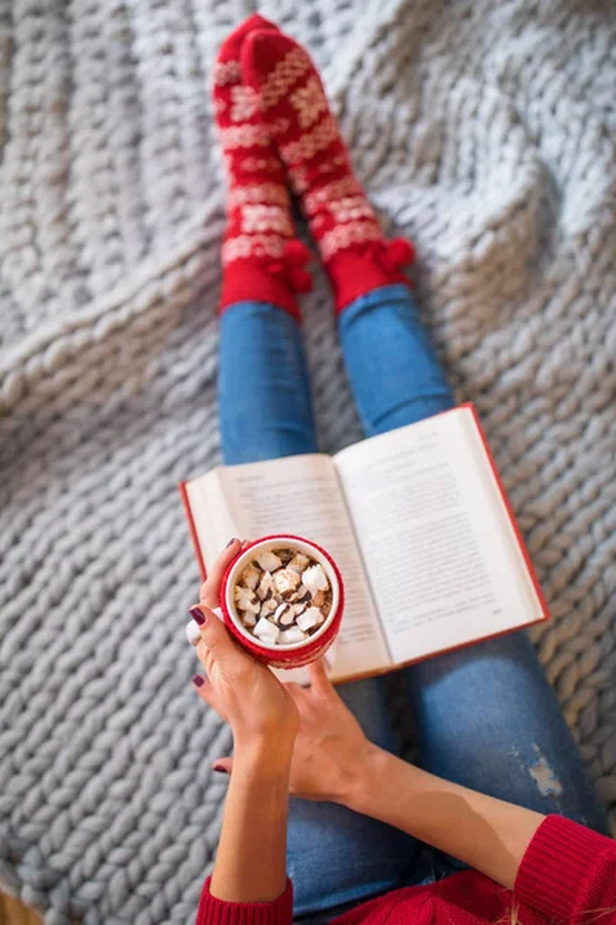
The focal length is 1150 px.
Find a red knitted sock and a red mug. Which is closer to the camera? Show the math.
Red knitted sock: pixel (253, 195), depth ≈ 125.3 cm
Red mug: pixel (288, 649), depth ≈ 82.3 cm
Compare the depths: 82.3 < 125.3
Answer: red mug
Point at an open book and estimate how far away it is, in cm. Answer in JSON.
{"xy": [390, 538], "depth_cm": 109.6}
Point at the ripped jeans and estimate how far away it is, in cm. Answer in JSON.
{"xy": [445, 692], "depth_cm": 106.2}
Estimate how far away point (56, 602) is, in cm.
119.3
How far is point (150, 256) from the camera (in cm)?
126.8
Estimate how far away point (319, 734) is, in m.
0.998
